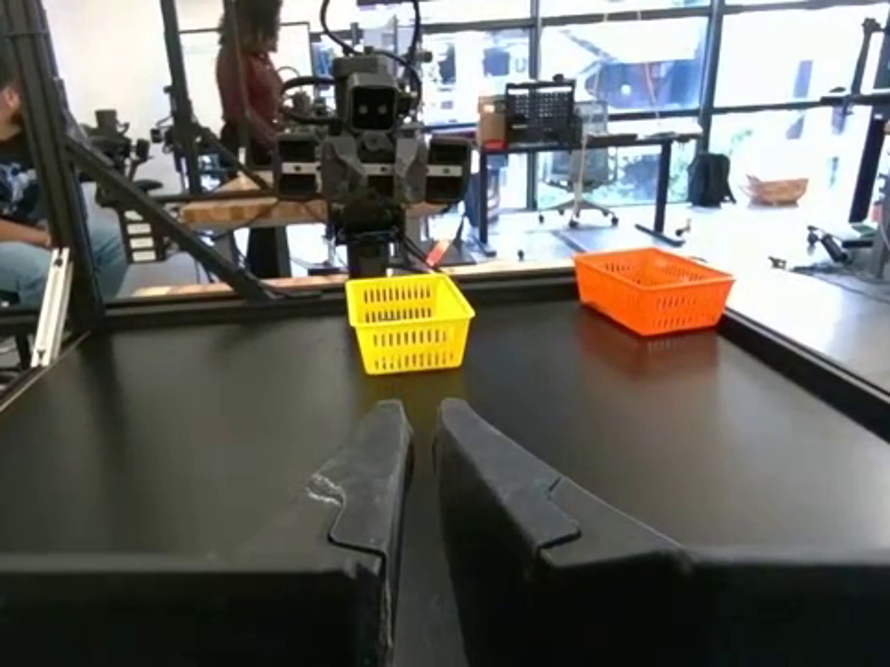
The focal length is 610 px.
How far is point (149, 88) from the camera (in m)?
3.183
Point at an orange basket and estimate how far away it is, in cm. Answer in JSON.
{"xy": [657, 293], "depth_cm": 60.7}
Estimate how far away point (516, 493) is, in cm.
7.1
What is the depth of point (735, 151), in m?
3.722
